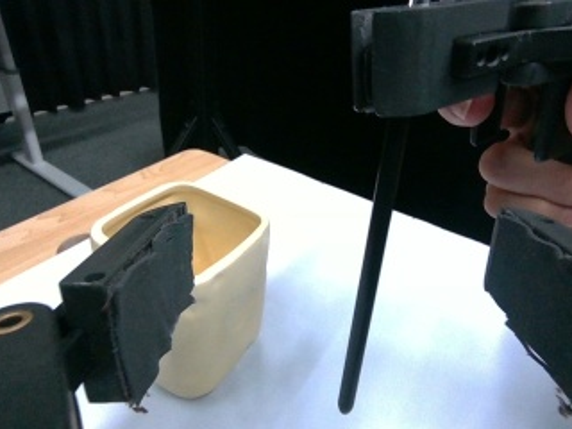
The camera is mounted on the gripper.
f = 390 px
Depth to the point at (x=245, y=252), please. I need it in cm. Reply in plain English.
Along the camera's viewing axis, the point at (x=245, y=252) is 21.9 centimetres out.
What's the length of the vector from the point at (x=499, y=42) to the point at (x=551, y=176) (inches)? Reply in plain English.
Taking depth into account, the point at (x=499, y=42) and the point at (x=551, y=176) are 3.3 inches apart.
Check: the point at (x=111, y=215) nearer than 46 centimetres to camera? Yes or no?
Yes.
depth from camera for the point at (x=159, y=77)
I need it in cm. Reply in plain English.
From the viewpoint of this photo, the point at (x=159, y=77) is 137.9 centimetres away.
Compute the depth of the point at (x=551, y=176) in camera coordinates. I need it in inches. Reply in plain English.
The range from the camera to the point at (x=551, y=176) is 5.9 inches.
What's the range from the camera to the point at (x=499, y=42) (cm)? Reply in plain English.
The point at (x=499, y=42) sits 9.2 centimetres from the camera.
